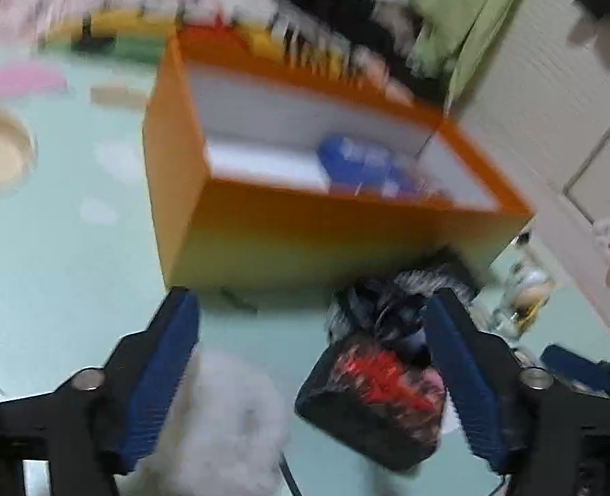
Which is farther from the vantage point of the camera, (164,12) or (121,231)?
(164,12)

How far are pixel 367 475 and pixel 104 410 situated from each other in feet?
0.421

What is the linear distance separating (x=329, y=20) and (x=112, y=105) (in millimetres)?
1115

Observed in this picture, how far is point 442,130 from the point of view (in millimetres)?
340

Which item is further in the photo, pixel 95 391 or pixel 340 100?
pixel 340 100

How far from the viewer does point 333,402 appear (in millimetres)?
153

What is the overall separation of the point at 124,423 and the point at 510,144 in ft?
4.116

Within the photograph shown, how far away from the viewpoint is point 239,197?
0.154 m

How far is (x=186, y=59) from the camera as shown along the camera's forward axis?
9.18 inches

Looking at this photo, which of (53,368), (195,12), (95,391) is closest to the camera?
(95,391)

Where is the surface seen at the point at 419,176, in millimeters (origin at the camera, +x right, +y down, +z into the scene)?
(94, -57, 333)

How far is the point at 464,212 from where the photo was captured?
0.693 ft

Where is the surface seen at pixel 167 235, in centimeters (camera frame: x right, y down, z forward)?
(-6.0, -0.5, 17.9)

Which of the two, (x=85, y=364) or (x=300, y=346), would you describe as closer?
(x=85, y=364)

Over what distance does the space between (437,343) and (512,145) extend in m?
1.187

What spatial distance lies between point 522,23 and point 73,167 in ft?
4.222

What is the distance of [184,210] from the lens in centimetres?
16.0

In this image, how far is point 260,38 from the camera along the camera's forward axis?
360 millimetres

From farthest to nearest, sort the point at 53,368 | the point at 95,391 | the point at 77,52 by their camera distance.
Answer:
1. the point at 77,52
2. the point at 53,368
3. the point at 95,391

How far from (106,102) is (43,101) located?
0.148 feet

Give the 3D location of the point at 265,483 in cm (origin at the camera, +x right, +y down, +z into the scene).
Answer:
(-1.1, 6.8, 10.6)

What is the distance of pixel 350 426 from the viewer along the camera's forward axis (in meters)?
0.158

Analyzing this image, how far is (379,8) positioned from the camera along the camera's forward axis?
1283 millimetres
